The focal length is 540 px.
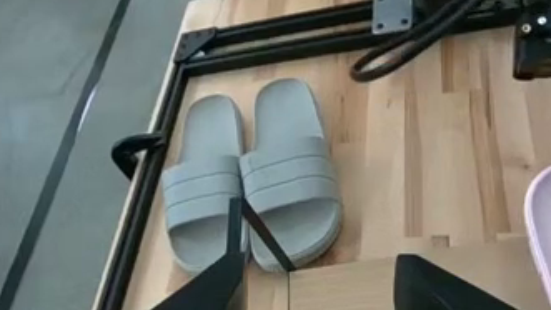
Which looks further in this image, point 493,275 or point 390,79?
point 390,79

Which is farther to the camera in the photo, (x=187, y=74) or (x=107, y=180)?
(x=107, y=180)

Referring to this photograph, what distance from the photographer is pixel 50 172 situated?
2.059 metres

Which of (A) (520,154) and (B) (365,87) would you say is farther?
(B) (365,87)

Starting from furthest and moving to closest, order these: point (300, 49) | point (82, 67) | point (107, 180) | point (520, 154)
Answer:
point (82, 67), point (107, 180), point (300, 49), point (520, 154)

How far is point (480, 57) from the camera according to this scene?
2.117 ft

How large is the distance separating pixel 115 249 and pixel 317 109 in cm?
29.7

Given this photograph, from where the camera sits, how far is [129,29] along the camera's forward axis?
2.443 m

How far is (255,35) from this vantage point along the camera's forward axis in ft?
2.616

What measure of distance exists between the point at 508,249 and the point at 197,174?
329 millimetres

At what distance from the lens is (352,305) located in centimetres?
47.1

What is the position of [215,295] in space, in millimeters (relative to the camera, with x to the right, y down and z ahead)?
(-9, 22, 83)

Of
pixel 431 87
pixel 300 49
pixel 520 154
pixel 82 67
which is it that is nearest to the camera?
pixel 520 154

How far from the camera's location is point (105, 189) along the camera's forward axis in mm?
1912

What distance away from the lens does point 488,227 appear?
0.519 meters

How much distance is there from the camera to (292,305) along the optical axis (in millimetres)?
491

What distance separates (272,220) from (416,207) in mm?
151

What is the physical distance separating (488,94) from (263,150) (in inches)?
10.30

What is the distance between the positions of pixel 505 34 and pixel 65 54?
7.425 ft

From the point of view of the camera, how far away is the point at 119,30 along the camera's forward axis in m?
2.471

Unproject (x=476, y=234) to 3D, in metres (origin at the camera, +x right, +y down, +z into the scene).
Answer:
(0.195, 0.077, 0.519)

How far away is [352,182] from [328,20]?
265 mm

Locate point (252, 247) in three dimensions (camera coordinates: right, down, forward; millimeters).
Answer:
(-25, 98, 568)
